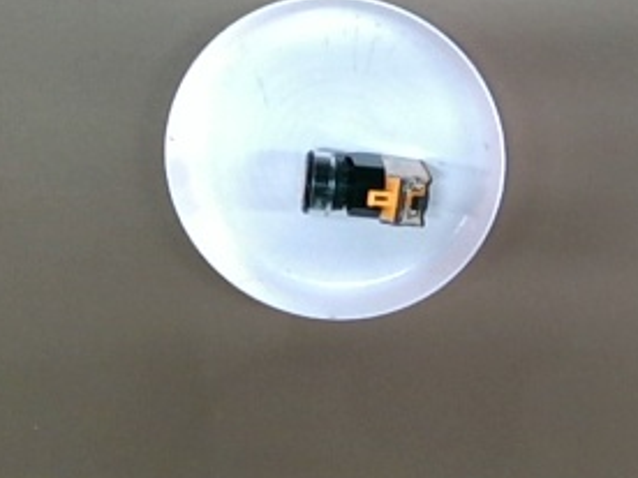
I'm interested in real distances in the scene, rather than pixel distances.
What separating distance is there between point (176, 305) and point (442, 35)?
227 mm

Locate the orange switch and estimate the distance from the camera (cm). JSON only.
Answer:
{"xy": [368, 188], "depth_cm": 47.2}

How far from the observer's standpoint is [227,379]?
0.56 metres

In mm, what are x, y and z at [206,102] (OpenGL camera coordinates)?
(-60, 74, -496)

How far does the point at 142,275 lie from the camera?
0.55m

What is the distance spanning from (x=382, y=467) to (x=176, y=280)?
17.7 centimetres

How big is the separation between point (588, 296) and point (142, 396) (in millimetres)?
281

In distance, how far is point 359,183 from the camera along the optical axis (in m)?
0.47

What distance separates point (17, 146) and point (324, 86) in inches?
6.99

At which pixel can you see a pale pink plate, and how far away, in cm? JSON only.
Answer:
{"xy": [271, 95], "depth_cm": 49.4}

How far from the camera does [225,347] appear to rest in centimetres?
55.7

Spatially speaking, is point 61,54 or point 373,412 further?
point 373,412

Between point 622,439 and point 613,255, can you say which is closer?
point 613,255

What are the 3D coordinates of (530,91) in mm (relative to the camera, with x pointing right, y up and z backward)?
(116, 81, -480)

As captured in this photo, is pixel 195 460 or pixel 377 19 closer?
pixel 377 19

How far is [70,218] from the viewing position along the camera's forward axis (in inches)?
21.16

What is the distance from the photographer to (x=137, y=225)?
0.53m

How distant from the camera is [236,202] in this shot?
20.42 inches

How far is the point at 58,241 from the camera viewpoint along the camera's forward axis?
54.3cm
